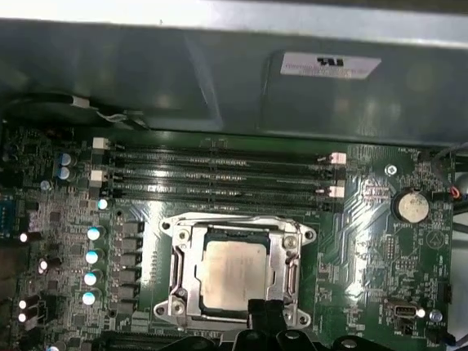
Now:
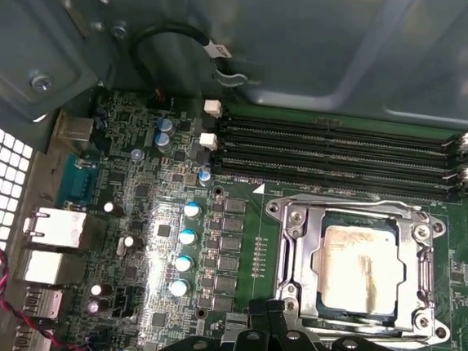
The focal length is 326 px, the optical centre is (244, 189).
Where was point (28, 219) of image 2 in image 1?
out of view
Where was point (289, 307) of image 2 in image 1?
[178, 307]
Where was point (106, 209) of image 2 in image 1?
[22, 239]
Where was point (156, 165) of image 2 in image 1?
[64, 193]
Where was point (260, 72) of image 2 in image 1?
[137, 110]
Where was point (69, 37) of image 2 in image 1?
out of view
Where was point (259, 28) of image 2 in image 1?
[108, 93]
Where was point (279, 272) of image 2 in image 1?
[171, 280]
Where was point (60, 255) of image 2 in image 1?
out of view
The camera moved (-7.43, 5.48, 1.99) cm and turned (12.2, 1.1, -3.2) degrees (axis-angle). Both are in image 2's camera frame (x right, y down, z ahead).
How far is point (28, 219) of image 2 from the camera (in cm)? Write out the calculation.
Same point in image 1: out of view, so can't triangulate
Depth ~ 14.8 cm
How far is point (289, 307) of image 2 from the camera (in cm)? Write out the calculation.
Same point in image 1: (178, 307)
Lens distortion: small
Without the rotation = (178, 307) rotated by (-12.2, -1.1, 3.2) degrees = (155, 390)
Shift in x = 155 - 289 = -134 px
Pixels from centre = 155 - 244 = -89 px
Depth = (focal length * move right - pixels from centre * move ahead) / shift = (326 * (-7.43) - (-89) * 1.99) / (-134) = (-2422.18 - (-177.11)) / (-134) = -2245.07 / (-134) = 16.8 cm
